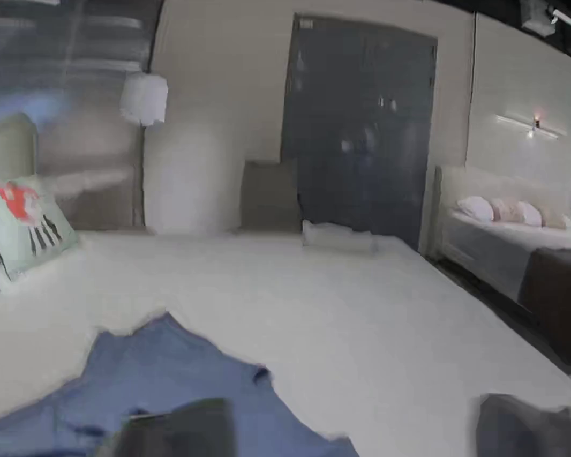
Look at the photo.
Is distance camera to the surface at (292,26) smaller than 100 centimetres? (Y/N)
N
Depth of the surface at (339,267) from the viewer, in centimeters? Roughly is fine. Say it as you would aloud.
ninety-four centimetres
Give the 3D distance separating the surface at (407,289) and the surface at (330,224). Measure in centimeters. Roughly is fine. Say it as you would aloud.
two hundred thirteen centimetres
